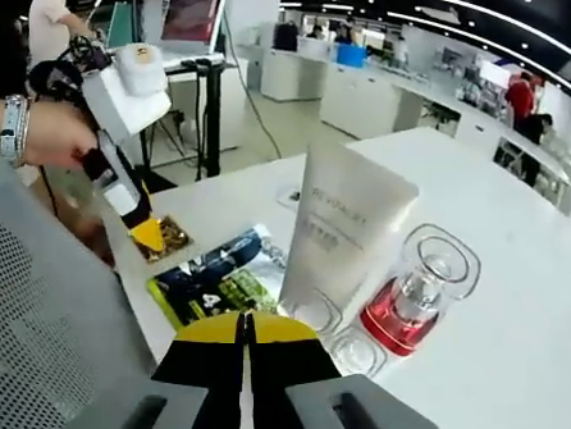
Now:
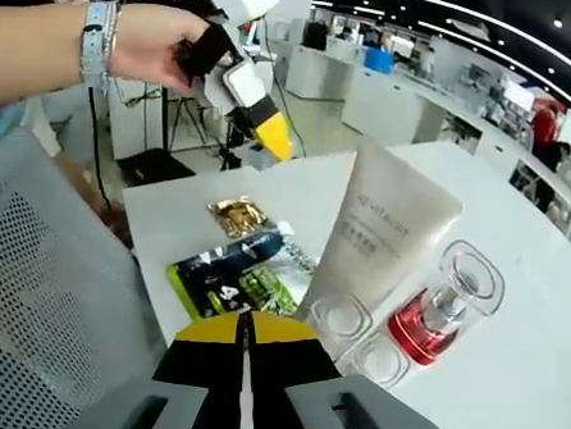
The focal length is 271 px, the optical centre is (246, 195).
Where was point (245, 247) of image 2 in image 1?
[223, 254]
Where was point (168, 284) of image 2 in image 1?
[150, 298]
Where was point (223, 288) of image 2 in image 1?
[204, 296]
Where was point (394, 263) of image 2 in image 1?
[357, 255]
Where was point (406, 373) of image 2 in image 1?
[384, 365]
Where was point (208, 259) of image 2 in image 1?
[187, 269]
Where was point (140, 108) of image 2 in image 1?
hidden
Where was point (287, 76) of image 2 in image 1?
[261, 80]
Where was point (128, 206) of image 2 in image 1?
[108, 226]
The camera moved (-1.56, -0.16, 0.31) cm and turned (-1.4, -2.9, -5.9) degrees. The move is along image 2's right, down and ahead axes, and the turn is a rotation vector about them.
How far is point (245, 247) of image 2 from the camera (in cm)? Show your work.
In image 1: (223, 254)
Lens distortion: small
With the camera's turn undone = (223, 254) rotated by (1.4, 2.9, 5.9) degrees = (231, 245)
Parallax in x = 231 - 245 = -14 px
Pixels from centre = 231 - 246 = -15 px
Depth = (focal length · move right - pixels from centre · move ahead) / parallax = (271 · (-1.56) - (-15) · 0.31) / (-14) = (-422.76 - (-4.65)) / (-14) = -418.11 / (-14) = 29.9 cm
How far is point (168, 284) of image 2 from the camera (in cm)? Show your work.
In image 1: (150, 298)
Lens distortion: too large to triangulate
Estimated depth ≈ 25.0 cm
